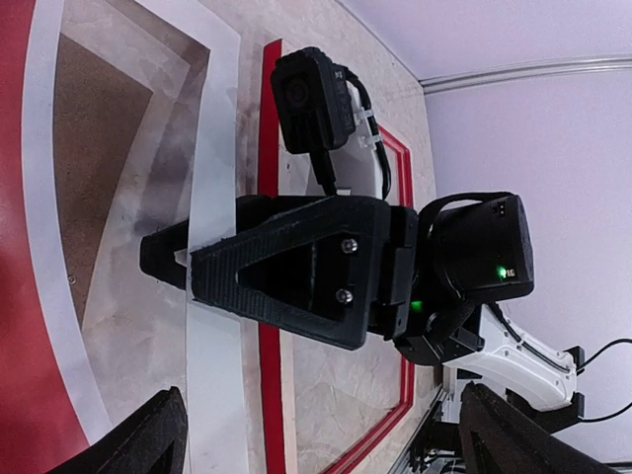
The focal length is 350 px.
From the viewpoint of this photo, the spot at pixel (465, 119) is 763 mm away.
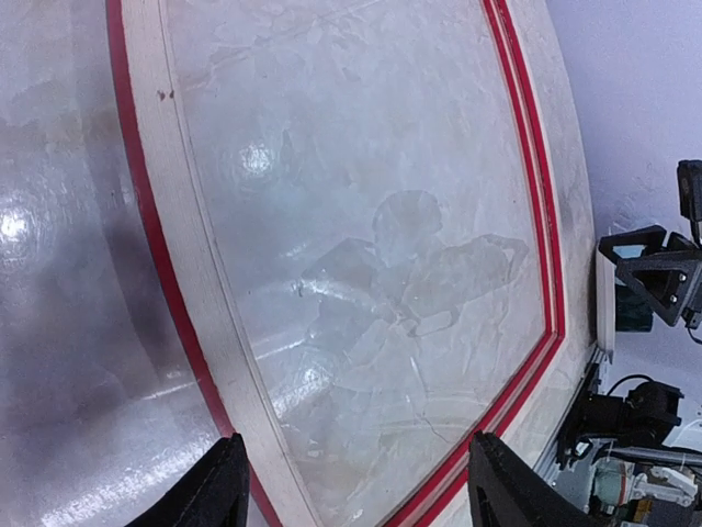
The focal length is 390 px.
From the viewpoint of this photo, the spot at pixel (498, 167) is 278 mm away.
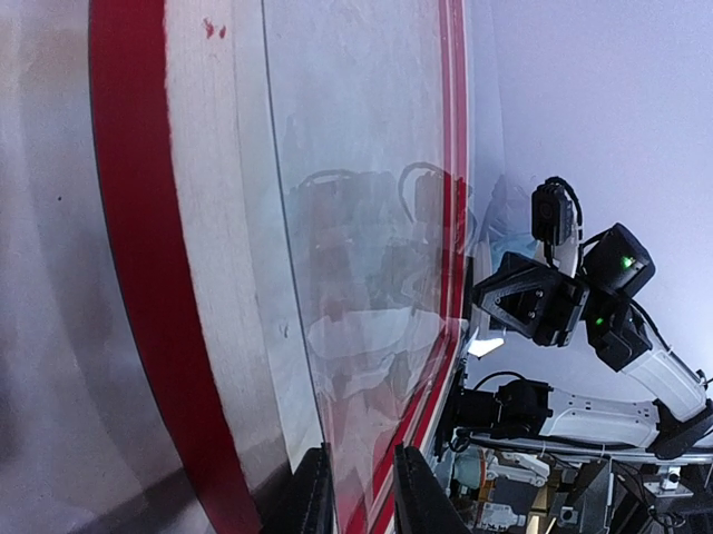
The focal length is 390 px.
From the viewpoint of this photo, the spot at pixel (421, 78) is 240 mm away.
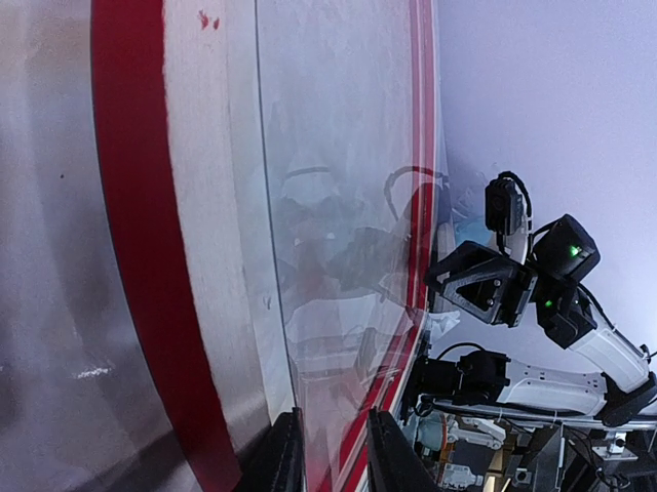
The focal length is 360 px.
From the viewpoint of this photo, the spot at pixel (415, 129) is 326 mm away.
